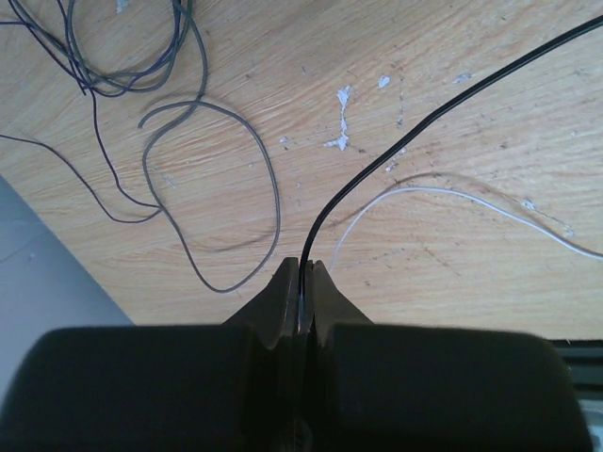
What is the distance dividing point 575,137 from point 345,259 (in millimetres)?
162

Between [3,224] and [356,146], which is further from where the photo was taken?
[3,224]

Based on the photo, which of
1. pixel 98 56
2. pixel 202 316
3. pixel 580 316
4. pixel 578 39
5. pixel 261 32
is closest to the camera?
pixel 578 39

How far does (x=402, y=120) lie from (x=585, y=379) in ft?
0.760

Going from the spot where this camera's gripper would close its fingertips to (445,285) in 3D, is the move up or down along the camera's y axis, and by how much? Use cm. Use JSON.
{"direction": "down", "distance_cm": 2.4}

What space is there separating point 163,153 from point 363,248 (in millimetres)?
172

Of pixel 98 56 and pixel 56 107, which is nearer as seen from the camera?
pixel 98 56

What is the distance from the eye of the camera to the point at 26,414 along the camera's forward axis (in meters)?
0.030

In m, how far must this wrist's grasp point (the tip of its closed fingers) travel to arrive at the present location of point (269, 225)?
0.147

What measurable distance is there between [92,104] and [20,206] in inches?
10.50

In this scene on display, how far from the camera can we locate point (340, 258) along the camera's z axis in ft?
0.940

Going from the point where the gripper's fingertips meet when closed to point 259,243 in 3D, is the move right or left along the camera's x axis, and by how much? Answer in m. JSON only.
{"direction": "left", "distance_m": 0.030}

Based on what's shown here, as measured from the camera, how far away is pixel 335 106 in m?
0.216

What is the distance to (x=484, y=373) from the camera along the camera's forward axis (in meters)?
0.031

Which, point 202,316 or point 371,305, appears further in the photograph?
point 202,316

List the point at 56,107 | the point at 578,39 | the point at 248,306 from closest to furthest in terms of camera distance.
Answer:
the point at 248,306 < the point at 578,39 < the point at 56,107

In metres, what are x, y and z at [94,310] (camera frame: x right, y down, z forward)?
(-0.291, 0.117, 0.513)

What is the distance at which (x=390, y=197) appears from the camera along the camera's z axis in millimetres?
238

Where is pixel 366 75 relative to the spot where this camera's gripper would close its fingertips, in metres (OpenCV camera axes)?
(0.041, -0.100, 0.050)

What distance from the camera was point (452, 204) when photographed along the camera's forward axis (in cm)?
22.5

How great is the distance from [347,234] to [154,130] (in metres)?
0.165

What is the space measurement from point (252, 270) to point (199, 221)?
6.5cm

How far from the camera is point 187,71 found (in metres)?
0.239

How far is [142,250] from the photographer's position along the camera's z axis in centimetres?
38.6

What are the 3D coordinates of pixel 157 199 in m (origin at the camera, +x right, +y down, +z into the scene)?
(-0.126, -0.024, 0.322)

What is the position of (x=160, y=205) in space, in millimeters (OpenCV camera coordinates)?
(-126, -19, 327)

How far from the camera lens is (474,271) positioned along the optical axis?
248 millimetres
